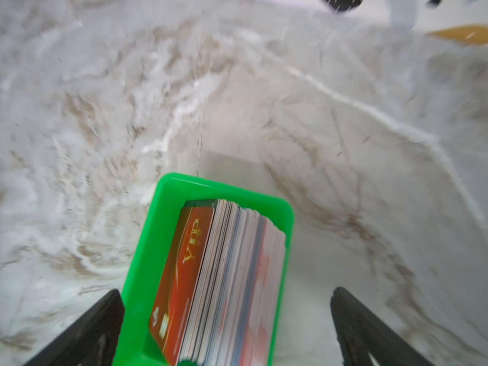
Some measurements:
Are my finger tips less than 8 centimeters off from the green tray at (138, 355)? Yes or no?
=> No.
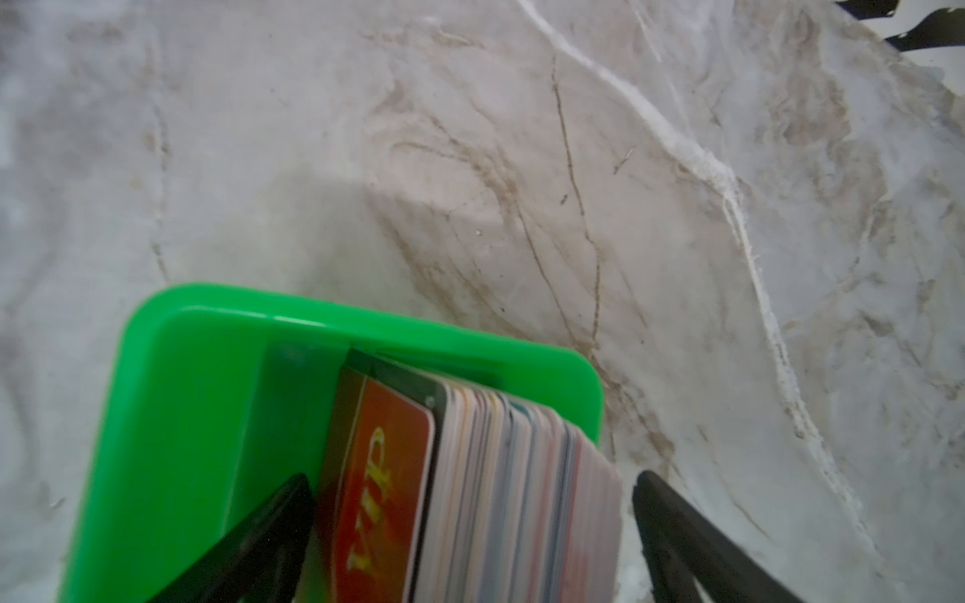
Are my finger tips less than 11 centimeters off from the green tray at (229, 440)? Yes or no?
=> Yes.
